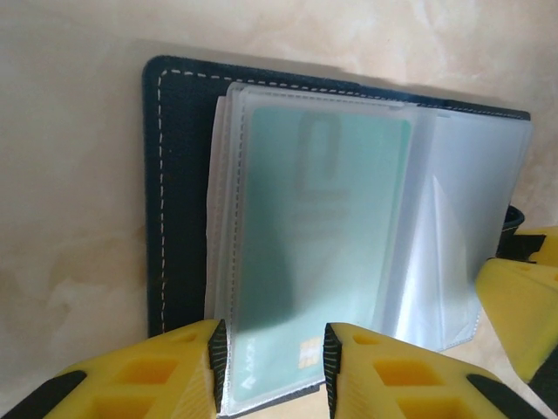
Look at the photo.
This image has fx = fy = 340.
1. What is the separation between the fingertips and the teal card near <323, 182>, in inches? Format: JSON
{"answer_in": 1.7}
